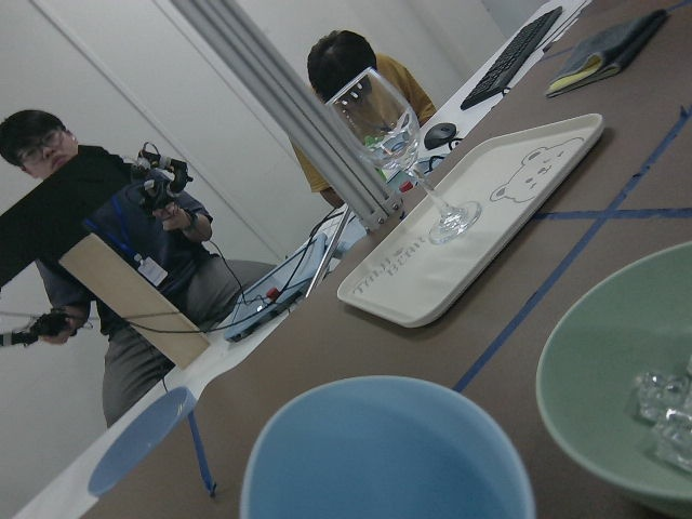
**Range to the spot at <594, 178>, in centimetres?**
46.0

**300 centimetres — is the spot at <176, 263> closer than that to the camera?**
yes

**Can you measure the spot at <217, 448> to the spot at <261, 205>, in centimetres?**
212.4

